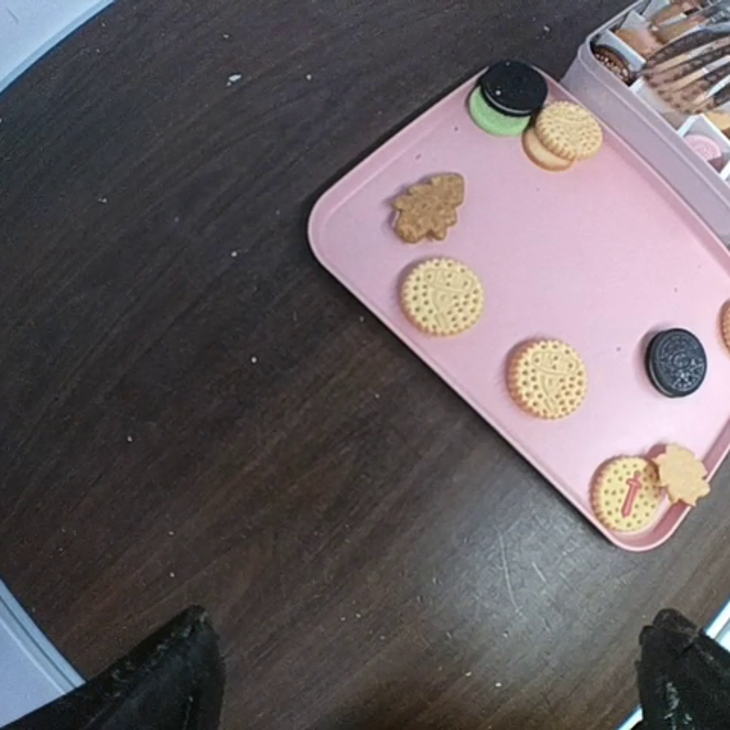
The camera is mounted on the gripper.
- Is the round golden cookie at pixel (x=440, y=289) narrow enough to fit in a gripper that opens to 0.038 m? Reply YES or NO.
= NO.
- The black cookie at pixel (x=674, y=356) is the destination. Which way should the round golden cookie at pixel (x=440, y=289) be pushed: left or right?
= right
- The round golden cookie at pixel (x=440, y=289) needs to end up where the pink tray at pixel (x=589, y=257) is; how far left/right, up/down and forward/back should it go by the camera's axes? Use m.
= right 0.100; up 0.028; forward 0.026
